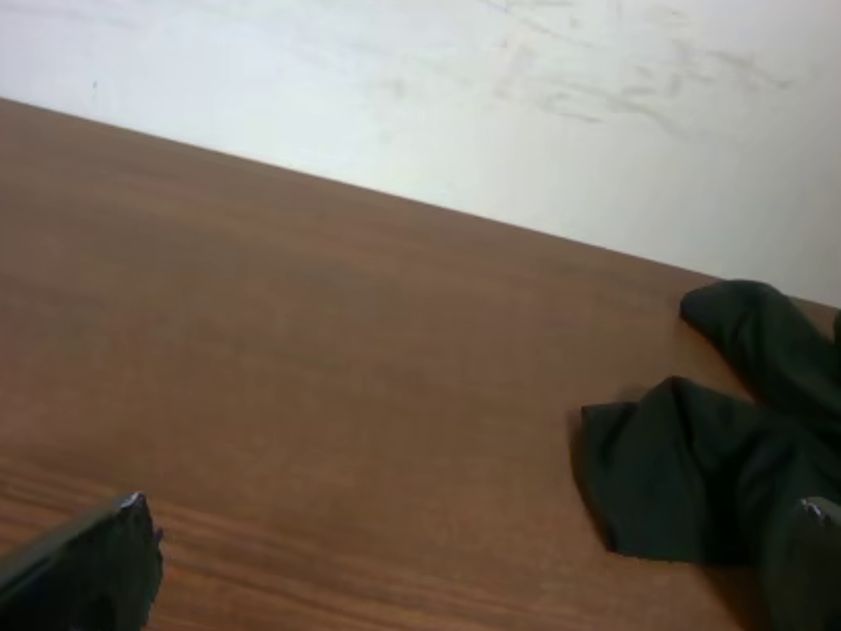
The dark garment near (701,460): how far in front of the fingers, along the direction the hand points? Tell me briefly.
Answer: 22.3 centimeters forward.
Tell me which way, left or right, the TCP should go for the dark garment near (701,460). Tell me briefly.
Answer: Pretty sure it's right.
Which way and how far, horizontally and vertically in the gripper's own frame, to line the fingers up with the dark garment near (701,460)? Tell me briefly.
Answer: Move 12.7 centimeters right and 17.0 centimeters down.
